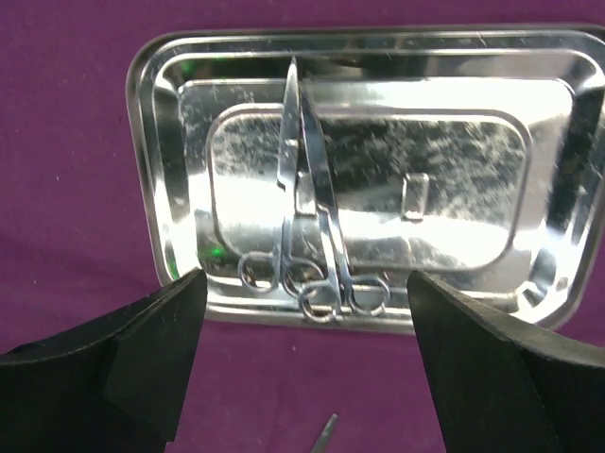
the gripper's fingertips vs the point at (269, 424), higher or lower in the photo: Higher
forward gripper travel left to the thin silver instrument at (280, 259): 2.0 inches
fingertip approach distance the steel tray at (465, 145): 2.9 inches
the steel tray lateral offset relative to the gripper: 3.2 inches to the right
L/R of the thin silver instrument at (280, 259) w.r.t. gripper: Left
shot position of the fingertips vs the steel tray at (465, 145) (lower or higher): Lower
